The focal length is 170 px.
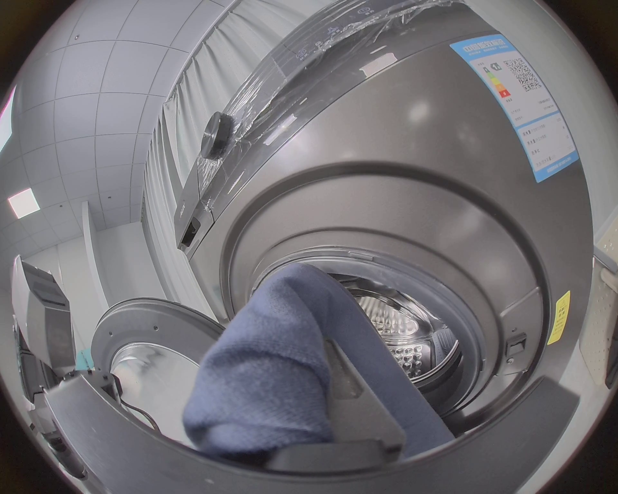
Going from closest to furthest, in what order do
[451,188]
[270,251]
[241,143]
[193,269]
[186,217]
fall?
[451,188], [241,143], [270,251], [186,217], [193,269]

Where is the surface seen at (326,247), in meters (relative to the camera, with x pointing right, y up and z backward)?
(0.015, -0.001, -0.150)

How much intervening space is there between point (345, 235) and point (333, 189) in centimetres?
3.9

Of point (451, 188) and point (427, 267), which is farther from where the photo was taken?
point (427, 267)

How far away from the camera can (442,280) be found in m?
0.10

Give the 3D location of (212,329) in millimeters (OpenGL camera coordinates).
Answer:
(-179, -152, -261)

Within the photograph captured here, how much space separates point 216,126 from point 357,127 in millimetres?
157

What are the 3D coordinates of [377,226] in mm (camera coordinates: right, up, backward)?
(52, 15, -123)

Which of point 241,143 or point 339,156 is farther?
point 241,143

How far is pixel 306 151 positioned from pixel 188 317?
326 mm

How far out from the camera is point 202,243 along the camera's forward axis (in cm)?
26.1

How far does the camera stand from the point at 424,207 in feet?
0.32

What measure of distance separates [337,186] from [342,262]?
63mm

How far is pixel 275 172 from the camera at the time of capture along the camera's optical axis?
0.470ft

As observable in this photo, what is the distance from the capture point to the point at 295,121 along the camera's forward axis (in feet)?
0.38

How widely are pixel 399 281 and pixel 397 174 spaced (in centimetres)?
8.0

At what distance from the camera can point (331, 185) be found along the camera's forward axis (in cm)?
12.8

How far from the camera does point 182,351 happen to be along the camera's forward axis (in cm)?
22.9

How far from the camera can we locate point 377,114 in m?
0.09

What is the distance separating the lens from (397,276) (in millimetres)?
120

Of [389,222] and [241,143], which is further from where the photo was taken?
[241,143]

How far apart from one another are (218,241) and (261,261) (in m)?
0.08

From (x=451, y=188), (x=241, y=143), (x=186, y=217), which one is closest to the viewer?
(x=451, y=188)
